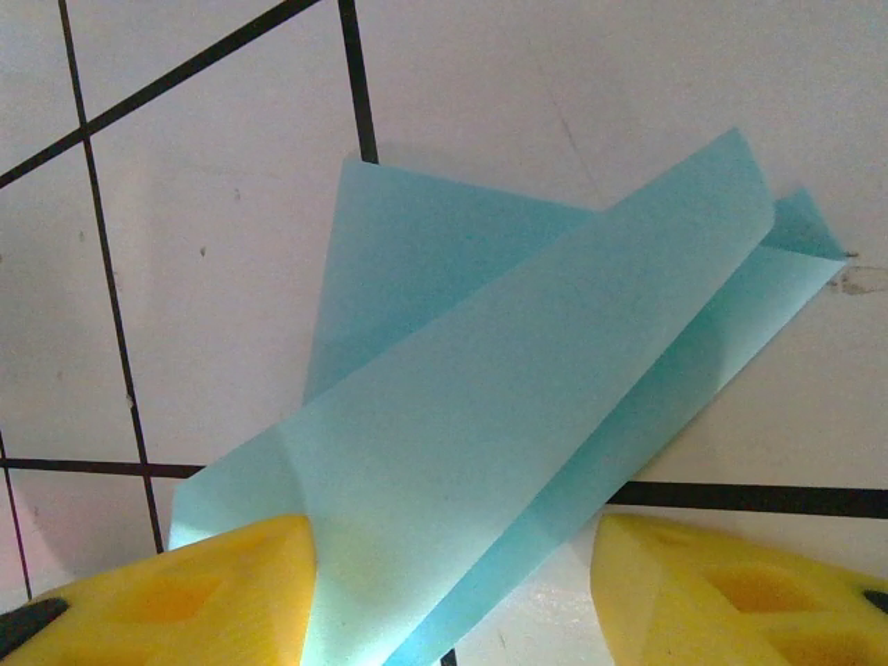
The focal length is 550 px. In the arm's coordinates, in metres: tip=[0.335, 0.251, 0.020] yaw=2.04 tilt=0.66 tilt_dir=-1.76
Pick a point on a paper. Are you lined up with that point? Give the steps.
Paper: pixel (497, 326)
Where the gripper would land, going straight down: (469, 530)
Error right in the picture ≈ 0.005 m
Error up in the picture ≈ 0.036 m
Picture right, in the arm's axes = (cos(yaw), sin(yaw)) = (cos(2.04), sin(2.04)) = (-0.452, 0.892)
Picture up, in the arm's axes = (-sin(yaw), cos(yaw)) = (-0.892, -0.452)
Move = error right × picture right + error up × picture up = 0.005 × (-0.452, 0.892) + 0.036 × (-0.892, -0.452) = (-0.034, -0.012) m
Goal = tip + move = (0.335, 0.251) + (-0.034, -0.012) = (0.301, 0.239) m
Distance to move = √((-0.034)² + (-0.012)²) = 0.036 m
Lined up (within 0.02 m)? 0.036 ≥ 0.02, so no
